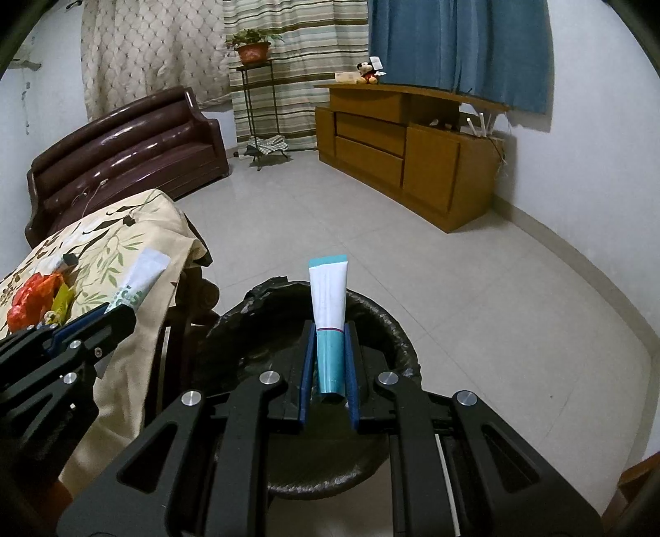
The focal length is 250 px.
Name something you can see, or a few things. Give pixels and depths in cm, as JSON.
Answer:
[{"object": "teal tube", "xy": [328, 297], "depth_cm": 12.8}]

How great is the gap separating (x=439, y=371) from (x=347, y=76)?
5.902ft

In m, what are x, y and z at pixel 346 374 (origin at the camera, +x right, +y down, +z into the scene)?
(0.006, 0.043, 0.095)

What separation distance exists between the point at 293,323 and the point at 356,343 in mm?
240

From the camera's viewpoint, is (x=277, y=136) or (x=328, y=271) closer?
(x=328, y=271)

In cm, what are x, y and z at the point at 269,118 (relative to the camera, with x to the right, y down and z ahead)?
(-55.8, -135.4, 200.5)

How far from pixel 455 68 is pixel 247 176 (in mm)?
1780

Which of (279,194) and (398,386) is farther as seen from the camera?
(279,194)

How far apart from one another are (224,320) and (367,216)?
116.1 cm

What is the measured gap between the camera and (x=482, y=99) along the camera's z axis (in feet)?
3.298

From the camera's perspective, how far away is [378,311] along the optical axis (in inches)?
10.83

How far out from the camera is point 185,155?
1628mm

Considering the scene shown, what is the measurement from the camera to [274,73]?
1725mm

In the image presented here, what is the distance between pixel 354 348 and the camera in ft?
0.315

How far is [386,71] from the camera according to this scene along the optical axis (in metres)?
1.439

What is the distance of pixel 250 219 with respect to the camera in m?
1.423

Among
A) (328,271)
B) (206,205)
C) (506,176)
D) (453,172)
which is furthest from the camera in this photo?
(206,205)

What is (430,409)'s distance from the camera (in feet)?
0.212
